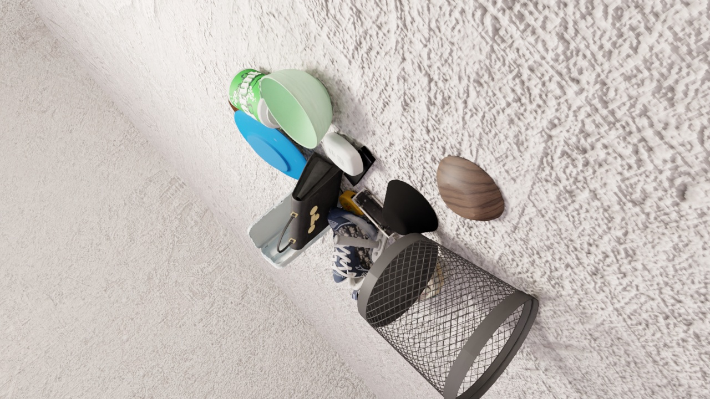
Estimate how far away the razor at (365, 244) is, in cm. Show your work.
Edges: (335, 235), (381, 253)
Real size across the line of sight ≈ 10.5 cm
Size in pixels = √((381 − 335)² + (253 − 235)²) = 49 px
Focal length ≈ 510 px
Depth = focal length × real size / size in pixels = 510 × 10.5 / 49 = 109.3 cm
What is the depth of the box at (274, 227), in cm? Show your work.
Edges: (277, 268), (328, 225)
Real size across the line of sight ≈ 16.7 cm
Size in pixels = √((328 − 277)² + (268 − 225)²) = 67 px
Depth = focal length × real size / size in pixels = 510 × 16.7 / 67 = 127.1 cm
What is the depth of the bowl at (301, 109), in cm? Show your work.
Edges: (265, 75), (320, 141)
Real size across the line of sight ≈ 15.4 cm
Size in pixels = √((320 − 265)² + (141 − 75)²) = 86 px
Depth = focal length × real size / size in pixels = 510 × 15.4 / 86 = 91.3 cm
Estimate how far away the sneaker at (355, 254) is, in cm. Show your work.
Edges: (347, 210), (355, 299)
Real size across the line of sight ≈ 20.3 cm
Size in pixels = √((355 − 347)² + (299 − 210)²) = 89 px
Depth = focal length × real size / size in pixels = 510 × 20.3 / 89 = 116.3 cm
